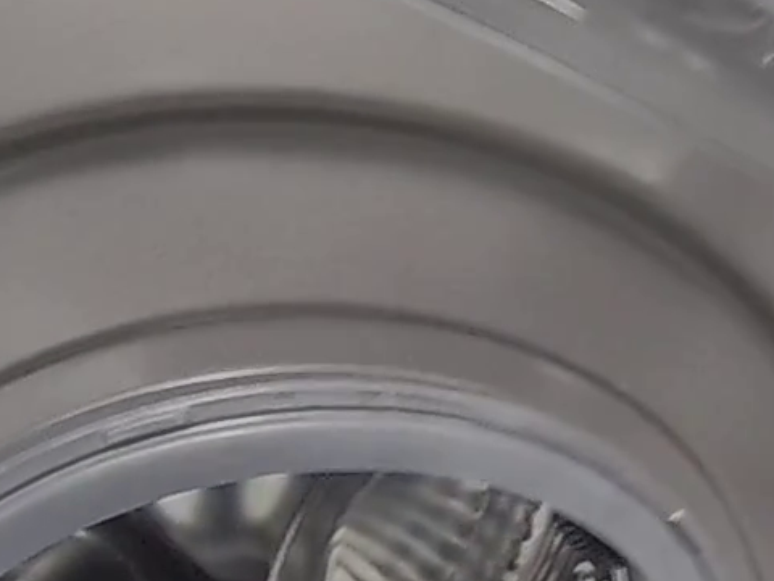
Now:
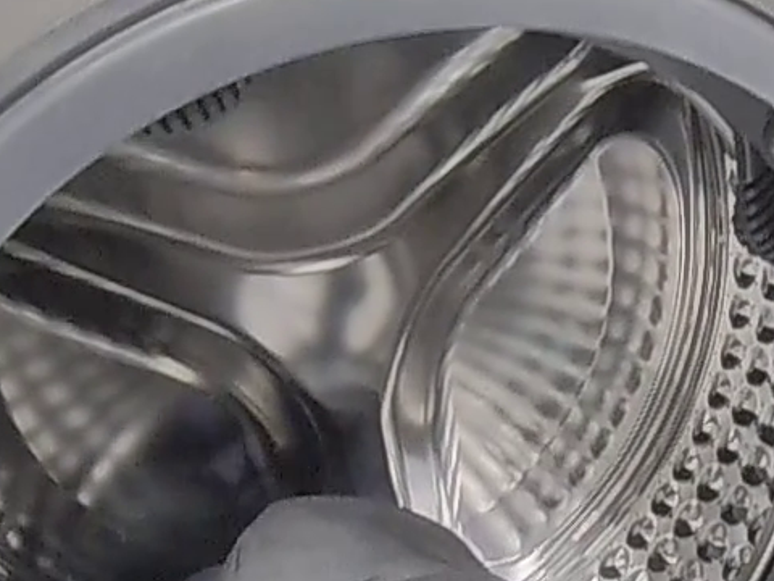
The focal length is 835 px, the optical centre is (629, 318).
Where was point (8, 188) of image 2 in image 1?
out of view
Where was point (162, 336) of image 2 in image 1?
hidden
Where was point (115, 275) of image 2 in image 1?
hidden
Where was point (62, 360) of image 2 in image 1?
out of view
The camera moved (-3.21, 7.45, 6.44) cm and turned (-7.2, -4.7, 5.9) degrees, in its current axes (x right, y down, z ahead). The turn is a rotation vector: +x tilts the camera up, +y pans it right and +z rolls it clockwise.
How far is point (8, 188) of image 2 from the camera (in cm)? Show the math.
Match in image 1: out of view, so can't triangulate
Estimated depth ≈ 12.0 cm
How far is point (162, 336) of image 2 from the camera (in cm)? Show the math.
Match in image 1: hidden, so can't triangulate
Estimated depth ≈ 41.1 cm
